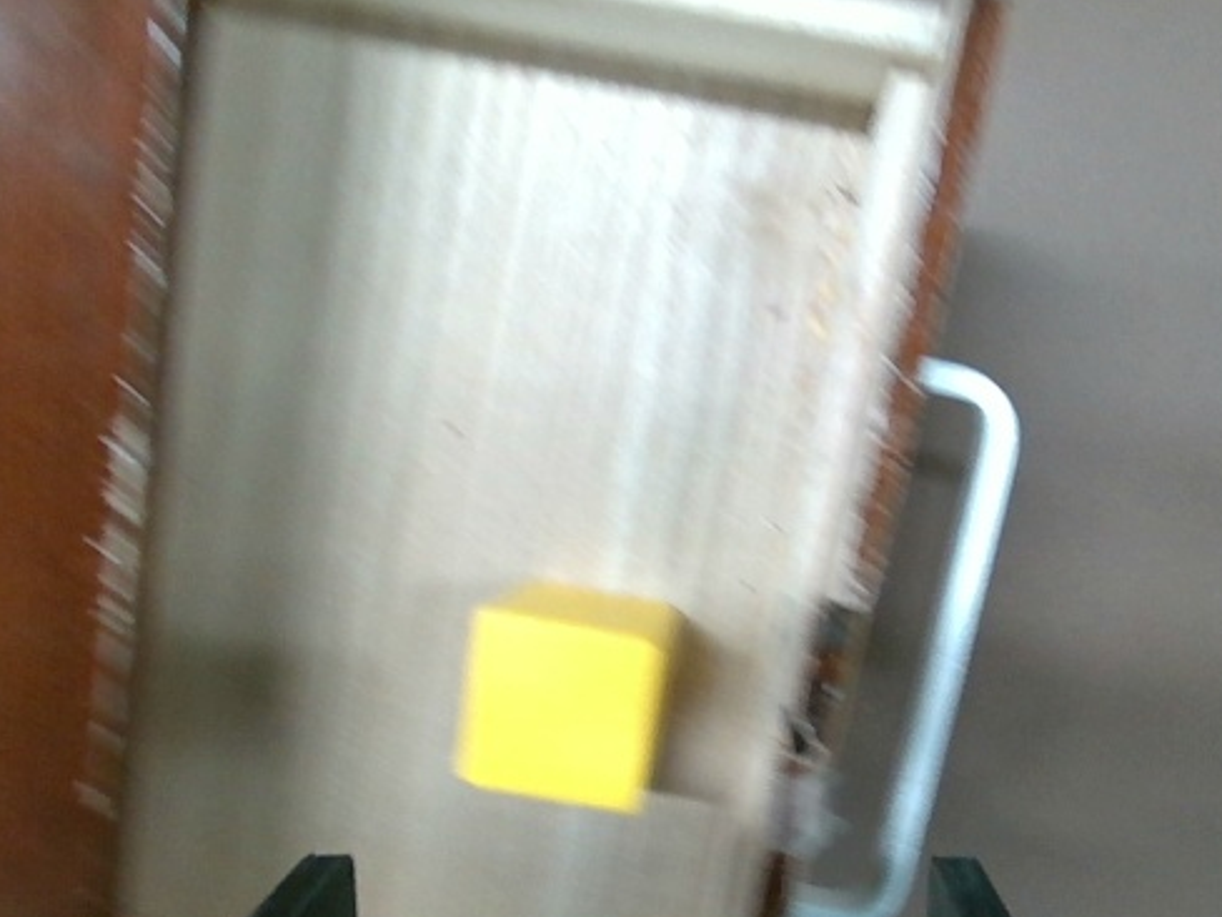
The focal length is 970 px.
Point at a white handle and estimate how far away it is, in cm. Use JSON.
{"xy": [845, 913], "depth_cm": 27.9}
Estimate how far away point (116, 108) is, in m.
0.205
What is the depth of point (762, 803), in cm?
25.2
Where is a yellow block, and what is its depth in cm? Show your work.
Position in the image: (567, 665)
Edge pixels: (466, 677), (658, 709)
Apparent span = sqrt((658 - 466)^2 + (709 - 677)^2) = 195 px
True span: about 5.2 cm
Distance = focal length * true span / apparent span = 970 * 5.2 / 195 = 25.9 cm
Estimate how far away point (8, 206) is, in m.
0.211
